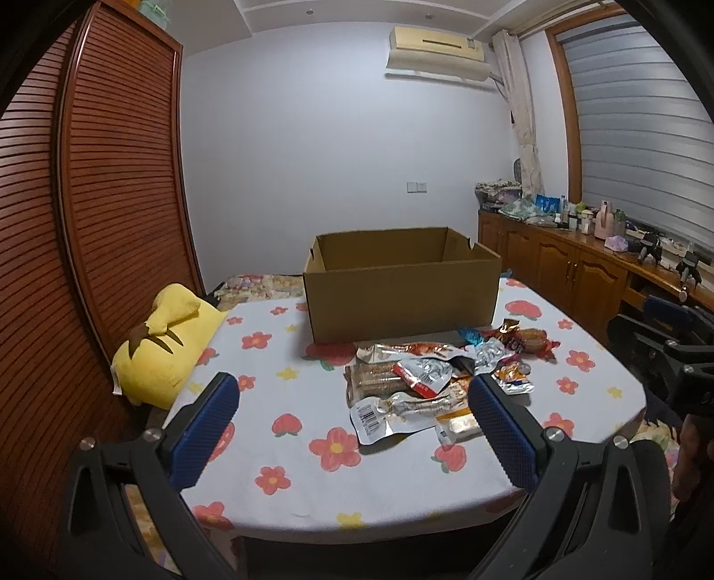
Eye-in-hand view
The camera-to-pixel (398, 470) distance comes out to 22.2 cm.
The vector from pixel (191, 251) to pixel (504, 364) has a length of 132.5 cm.
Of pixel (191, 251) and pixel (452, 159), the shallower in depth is pixel (191, 251).
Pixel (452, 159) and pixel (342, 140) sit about 92.2 cm from each other.
